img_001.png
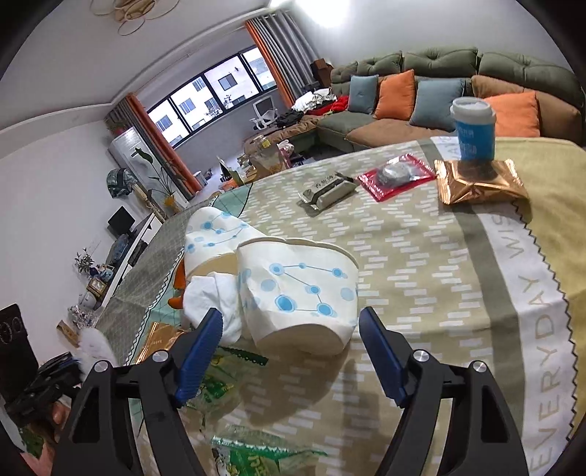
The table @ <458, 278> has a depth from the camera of 4 in.
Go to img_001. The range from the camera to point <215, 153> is 157 in.
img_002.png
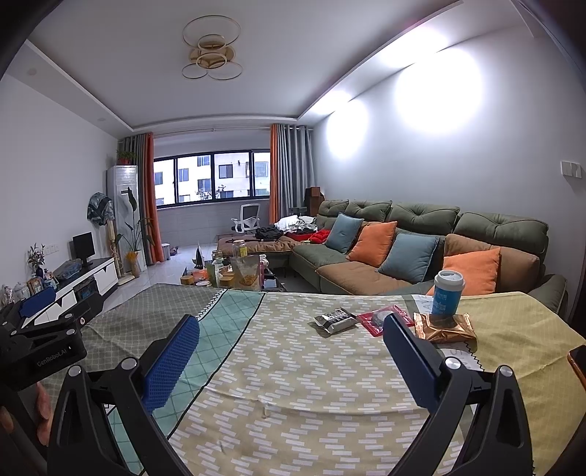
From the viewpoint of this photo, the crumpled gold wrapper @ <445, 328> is 10 in away.
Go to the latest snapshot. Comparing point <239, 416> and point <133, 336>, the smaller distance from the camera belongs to point <239, 416>.
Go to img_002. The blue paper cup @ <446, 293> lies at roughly 11 in from the camera.
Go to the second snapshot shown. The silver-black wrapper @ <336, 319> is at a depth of 12 in.
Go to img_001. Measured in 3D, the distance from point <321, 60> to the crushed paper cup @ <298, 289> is 135 in.
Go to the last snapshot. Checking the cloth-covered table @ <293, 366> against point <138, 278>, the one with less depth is the cloth-covered table @ <293, 366>.
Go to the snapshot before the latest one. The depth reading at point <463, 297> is 4 in.
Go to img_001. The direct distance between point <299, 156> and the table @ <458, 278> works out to 52 in.
